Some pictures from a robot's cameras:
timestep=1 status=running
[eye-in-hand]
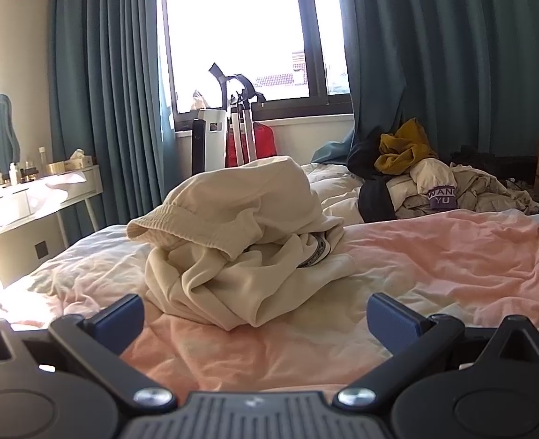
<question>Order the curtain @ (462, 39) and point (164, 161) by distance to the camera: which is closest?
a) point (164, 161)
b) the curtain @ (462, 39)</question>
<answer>b</answer>
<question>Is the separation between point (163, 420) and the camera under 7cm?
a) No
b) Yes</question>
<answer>b</answer>
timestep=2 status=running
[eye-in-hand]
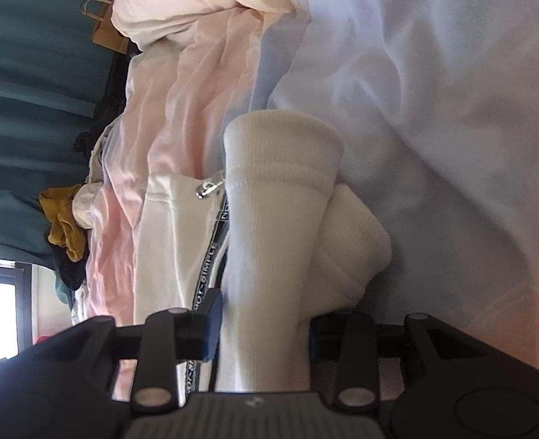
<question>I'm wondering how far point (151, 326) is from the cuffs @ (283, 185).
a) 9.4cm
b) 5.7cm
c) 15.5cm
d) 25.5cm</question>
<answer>b</answer>
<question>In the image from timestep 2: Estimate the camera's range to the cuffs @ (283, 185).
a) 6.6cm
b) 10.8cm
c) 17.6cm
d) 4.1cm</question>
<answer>b</answer>
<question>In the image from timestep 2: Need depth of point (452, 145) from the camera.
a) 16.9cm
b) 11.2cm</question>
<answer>b</answer>
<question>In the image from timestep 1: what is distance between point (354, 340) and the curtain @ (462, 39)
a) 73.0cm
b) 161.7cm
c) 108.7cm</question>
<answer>b</answer>
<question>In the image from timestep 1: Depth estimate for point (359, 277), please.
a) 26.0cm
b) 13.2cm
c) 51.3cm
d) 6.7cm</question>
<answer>c</answer>
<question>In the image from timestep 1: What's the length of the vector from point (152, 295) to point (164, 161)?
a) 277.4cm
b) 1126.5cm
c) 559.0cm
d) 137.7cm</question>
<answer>d</answer>
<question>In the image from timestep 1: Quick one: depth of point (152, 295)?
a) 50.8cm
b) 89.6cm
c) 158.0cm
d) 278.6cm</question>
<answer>a</answer>
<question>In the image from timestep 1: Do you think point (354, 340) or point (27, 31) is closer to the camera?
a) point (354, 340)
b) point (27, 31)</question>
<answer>a</answer>
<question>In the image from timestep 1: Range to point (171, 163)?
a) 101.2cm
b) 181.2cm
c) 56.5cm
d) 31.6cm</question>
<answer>b</answer>
